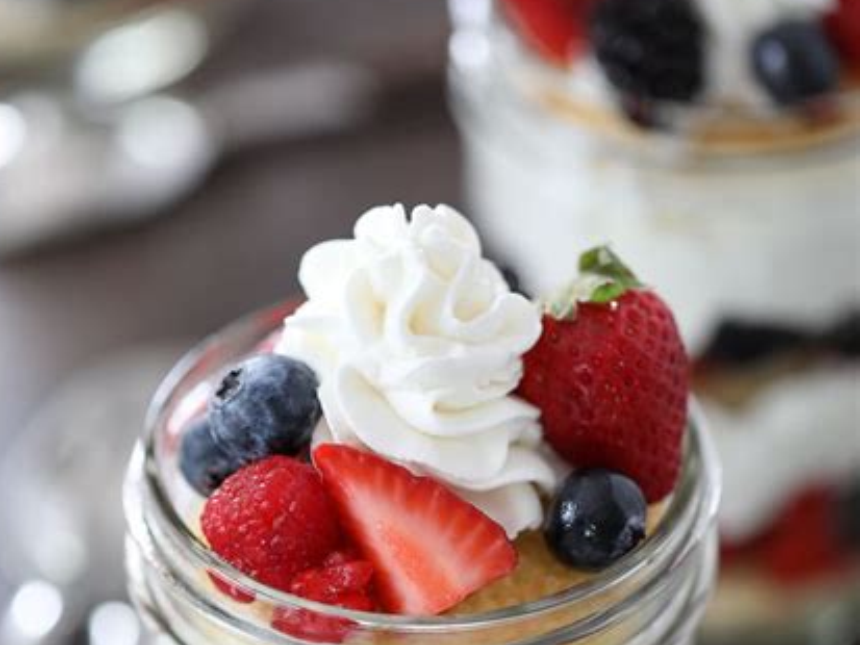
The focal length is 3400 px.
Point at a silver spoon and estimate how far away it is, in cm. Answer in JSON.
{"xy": [119, 150], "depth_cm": 69.8}
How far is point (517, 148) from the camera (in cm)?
55.4
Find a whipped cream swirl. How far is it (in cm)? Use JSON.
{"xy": [427, 358], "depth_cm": 44.0}
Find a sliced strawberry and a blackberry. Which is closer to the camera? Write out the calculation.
Sliced strawberry: pixel (613, 377), depth ≈ 44.4 cm
Blackberry: pixel (650, 44), depth ≈ 52.2 cm
Depths: 44.4 < 52.2
Closer: sliced strawberry
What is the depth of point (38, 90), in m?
0.73
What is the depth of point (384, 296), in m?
0.45
